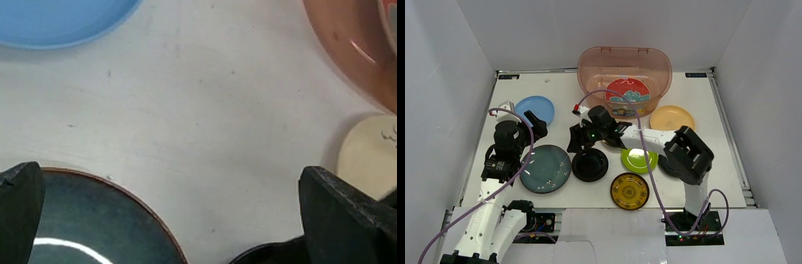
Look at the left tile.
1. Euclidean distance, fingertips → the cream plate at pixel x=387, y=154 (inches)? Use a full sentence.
The gap between the jaw tips and the cream plate at pixel x=387, y=154 is about 14.9 inches.
